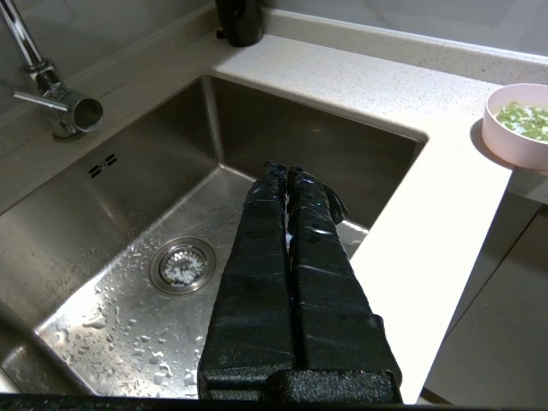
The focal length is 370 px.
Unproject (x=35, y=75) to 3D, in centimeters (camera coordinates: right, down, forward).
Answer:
(-30.6, -16.7, 45.4)

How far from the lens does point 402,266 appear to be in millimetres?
364

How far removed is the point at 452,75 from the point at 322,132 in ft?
0.708

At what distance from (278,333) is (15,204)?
0.507 m

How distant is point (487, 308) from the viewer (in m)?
0.652

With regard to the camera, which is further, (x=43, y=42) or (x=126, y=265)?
(x=126, y=265)

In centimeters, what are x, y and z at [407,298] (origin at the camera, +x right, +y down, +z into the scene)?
(11.9, 8.4, 34.2)

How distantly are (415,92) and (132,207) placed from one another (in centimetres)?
48.8

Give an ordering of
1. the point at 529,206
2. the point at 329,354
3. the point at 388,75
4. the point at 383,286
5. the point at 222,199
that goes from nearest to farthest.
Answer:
the point at 329,354, the point at 383,286, the point at 529,206, the point at 388,75, the point at 222,199

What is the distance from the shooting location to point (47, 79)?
0.464 metres

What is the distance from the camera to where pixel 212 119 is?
709 mm

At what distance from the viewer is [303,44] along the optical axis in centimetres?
69.0

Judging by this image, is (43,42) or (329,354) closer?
(329,354)

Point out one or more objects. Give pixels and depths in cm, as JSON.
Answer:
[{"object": "pale pink bowl", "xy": [546, 127], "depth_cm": 46.6}]

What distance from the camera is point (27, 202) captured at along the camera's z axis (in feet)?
1.532

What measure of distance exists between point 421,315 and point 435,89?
0.376 metres

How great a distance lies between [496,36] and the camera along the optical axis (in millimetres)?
549

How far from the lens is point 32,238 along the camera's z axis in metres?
0.488
